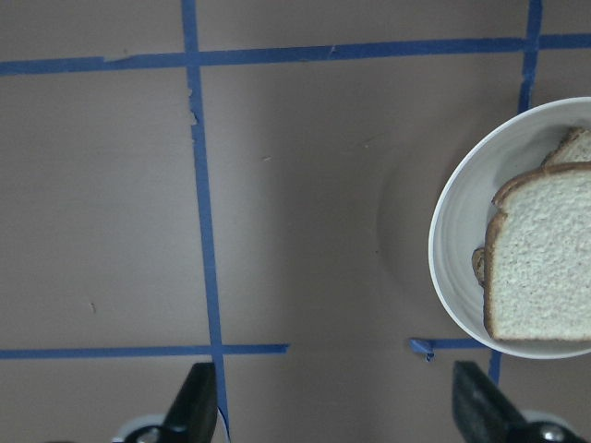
Question: Estimate the distance between the fingertips and the plate near (513, 149).
Answer: 9.6 inches

Question: What is the Euclidean distance from the gripper fingertips to the bread near (538, 239)?
Answer: 8.4 inches

